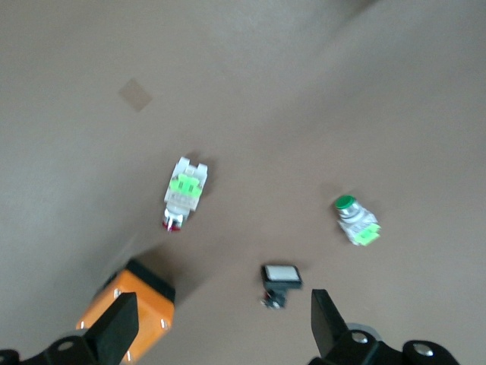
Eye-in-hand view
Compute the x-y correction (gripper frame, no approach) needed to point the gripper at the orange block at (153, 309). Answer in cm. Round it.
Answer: Left by 9 cm, down by 9 cm.
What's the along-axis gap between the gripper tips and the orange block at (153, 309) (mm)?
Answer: 150 mm.
